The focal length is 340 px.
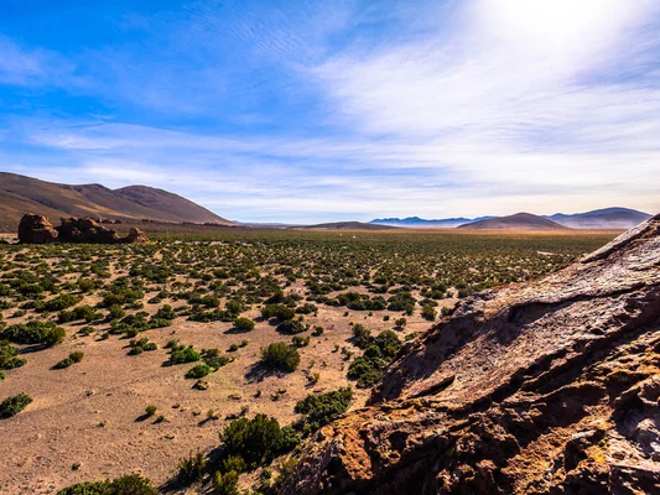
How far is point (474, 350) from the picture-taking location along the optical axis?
587 centimetres

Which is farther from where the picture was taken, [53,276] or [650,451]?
[53,276]

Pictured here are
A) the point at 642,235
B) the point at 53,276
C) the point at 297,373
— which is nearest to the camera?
the point at 642,235

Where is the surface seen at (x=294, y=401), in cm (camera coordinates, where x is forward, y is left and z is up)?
(1075, 117, -498)

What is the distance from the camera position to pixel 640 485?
9.09ft

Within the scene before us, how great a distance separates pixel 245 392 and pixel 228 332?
20.1 ft

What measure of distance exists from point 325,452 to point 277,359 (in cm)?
864

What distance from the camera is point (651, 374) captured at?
11.7ft

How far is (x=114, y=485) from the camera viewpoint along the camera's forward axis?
6578 millimetres

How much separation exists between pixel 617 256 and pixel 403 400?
14.1 ft

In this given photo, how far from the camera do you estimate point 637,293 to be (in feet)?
14.9

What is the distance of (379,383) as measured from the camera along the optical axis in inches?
297

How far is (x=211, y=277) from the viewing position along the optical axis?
28.5 meters

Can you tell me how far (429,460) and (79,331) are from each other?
1764 cm

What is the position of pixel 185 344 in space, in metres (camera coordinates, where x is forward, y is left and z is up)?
(14.90, 6.58, -4.42)

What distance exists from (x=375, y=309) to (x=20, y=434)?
57.2ft

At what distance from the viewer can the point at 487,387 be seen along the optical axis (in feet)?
15.6

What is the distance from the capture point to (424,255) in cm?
5183

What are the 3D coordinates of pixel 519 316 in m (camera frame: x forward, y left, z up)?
(5.72, -3.13, -1.15)

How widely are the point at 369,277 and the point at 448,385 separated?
1058 inches

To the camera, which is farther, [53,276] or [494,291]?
[53,276]

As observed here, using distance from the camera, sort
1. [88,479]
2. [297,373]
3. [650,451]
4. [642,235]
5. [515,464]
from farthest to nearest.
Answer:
[297,373]
[88,479]
[642,235]
[515,464]
[650,451]

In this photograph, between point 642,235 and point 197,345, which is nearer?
point 642,235
